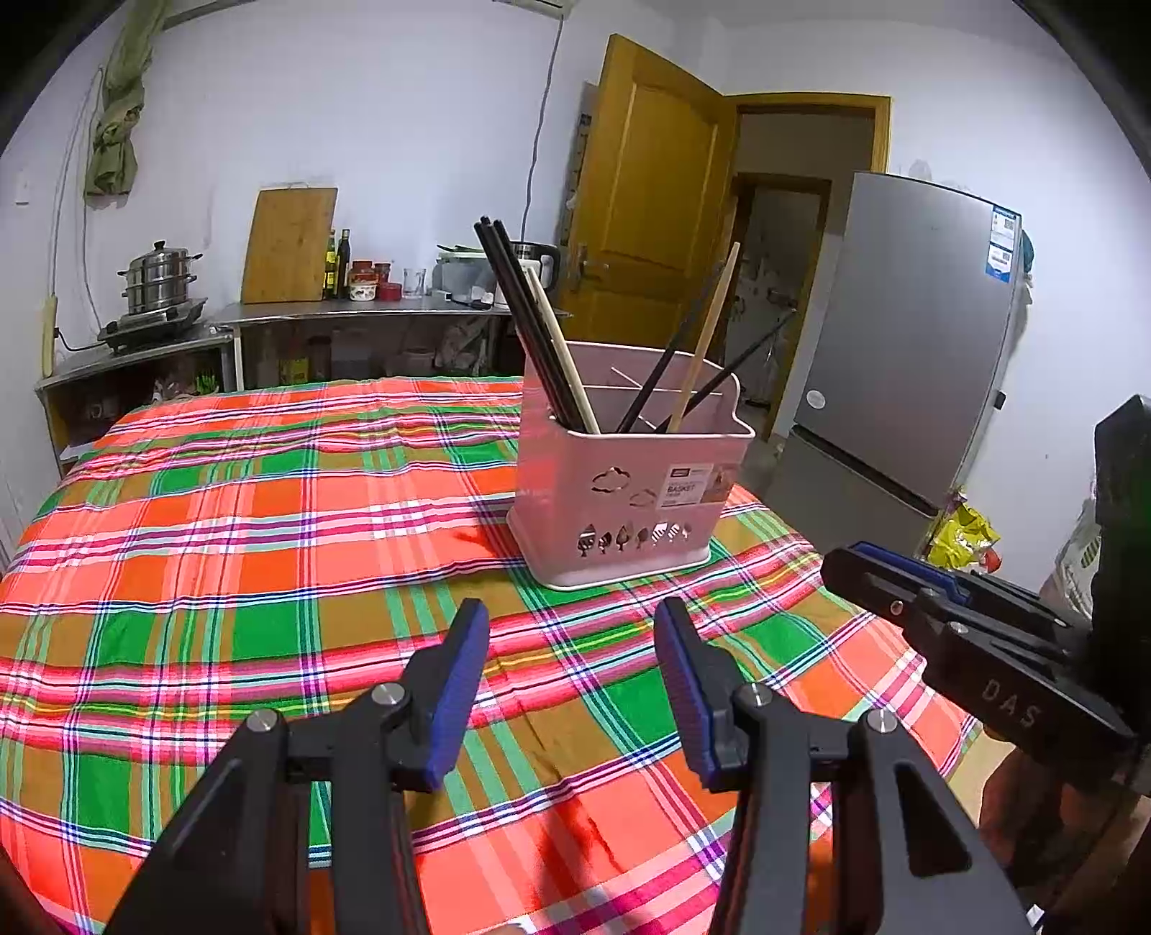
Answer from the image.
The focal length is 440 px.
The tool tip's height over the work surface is 99 millimetres.
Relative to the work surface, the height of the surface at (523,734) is 0 millimetres.
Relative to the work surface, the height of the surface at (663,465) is 87 millimetres.
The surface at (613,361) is 126 millimetres above the work surface.
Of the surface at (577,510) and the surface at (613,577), the surface at (577,510) is higher.
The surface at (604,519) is 49 millimetres above the work surface.
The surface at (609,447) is 100 millimetres above the work surface.
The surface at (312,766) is 114 millimetres above the work surface.
